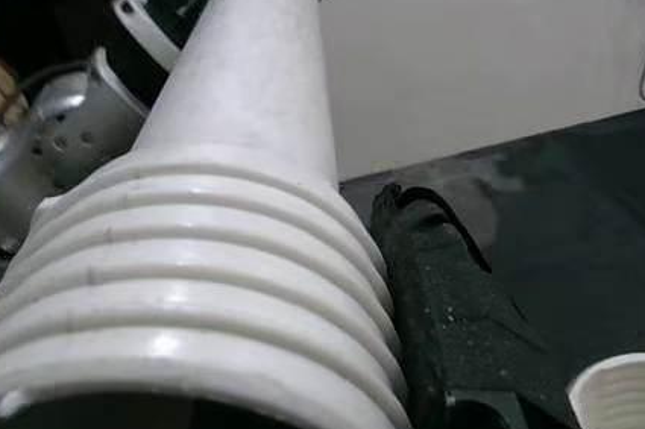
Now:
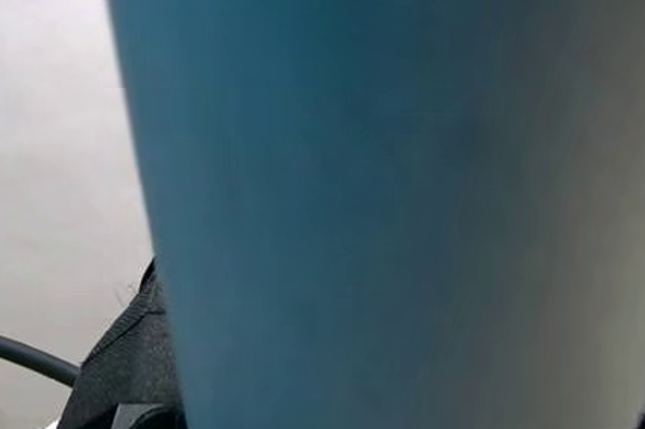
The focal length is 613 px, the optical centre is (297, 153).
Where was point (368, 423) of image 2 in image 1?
out of view
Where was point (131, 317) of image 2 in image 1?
on the gripper
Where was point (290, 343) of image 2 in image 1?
out of view
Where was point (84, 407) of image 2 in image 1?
on the gripper
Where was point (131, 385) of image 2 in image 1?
on the gripper
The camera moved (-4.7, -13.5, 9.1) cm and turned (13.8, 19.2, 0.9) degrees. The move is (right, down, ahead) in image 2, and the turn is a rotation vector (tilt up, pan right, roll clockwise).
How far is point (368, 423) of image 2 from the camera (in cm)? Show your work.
Same point in image 1: out of view, so can't triangulate
Depth ≈ 5.6 cm
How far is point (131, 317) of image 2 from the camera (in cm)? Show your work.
Same point in image 1: it moves with the camera, so can't triangulate
Depth ≈ 8.1 cm
